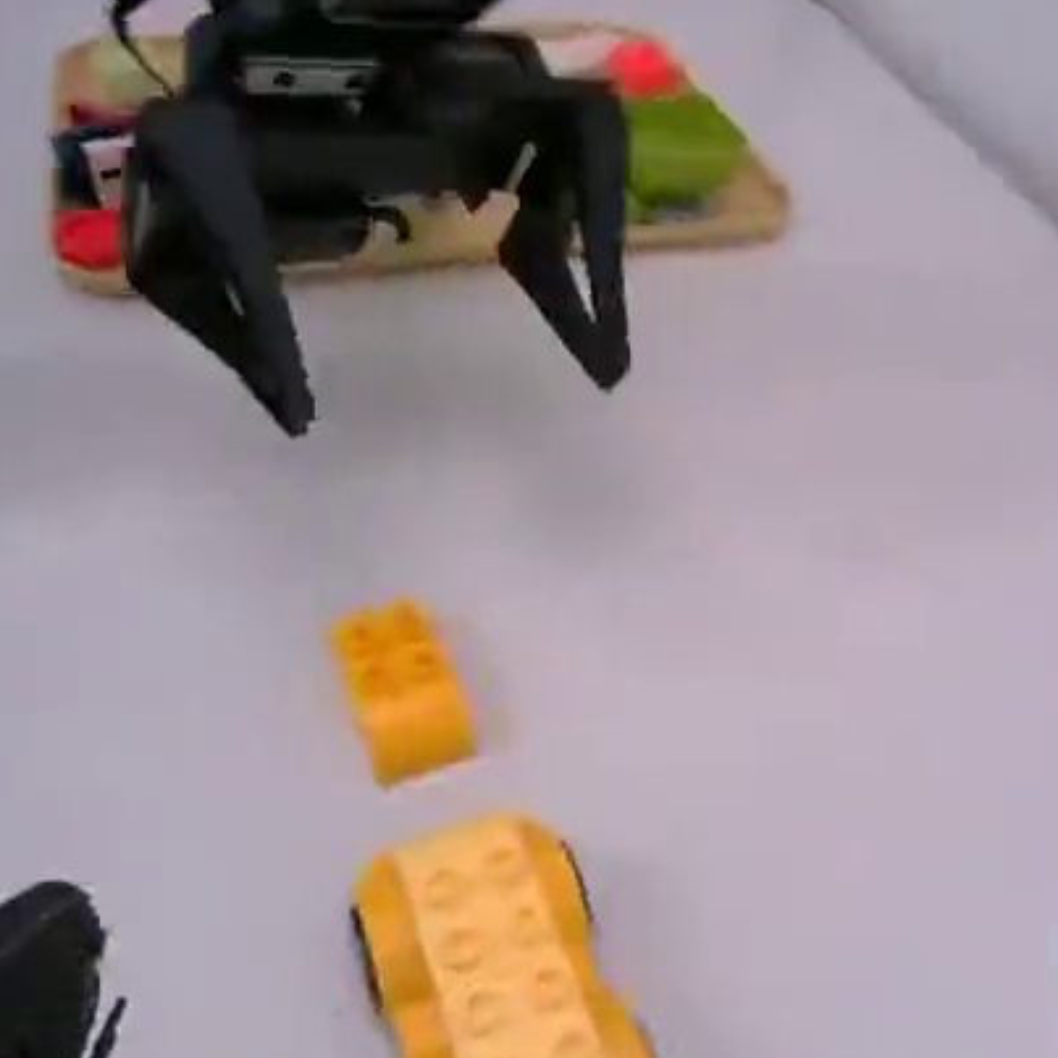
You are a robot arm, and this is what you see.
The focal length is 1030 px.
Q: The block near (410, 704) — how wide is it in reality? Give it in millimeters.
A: 32 mm
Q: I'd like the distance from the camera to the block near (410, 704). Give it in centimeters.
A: 31.4 cm
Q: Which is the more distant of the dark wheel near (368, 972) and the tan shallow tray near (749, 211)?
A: the tan shallow tray
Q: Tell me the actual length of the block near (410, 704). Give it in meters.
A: 0.056 m
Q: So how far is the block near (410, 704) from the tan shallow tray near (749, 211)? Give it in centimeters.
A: 37.9 cm
